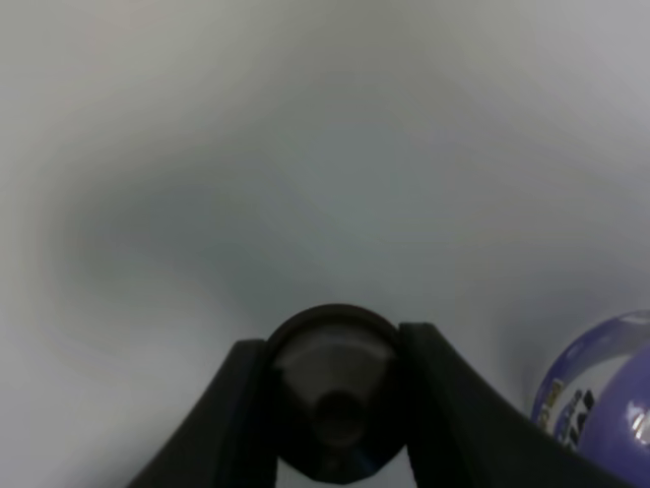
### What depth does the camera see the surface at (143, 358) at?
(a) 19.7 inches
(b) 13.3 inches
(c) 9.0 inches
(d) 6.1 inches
d

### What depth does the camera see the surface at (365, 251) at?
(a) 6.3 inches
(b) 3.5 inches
a

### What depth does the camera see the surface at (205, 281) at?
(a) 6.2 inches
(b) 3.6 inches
a

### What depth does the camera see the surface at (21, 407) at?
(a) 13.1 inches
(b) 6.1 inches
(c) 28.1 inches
b

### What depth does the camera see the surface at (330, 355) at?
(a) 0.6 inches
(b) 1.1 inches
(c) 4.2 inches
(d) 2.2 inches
c

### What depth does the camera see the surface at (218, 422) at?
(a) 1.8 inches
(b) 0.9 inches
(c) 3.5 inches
c

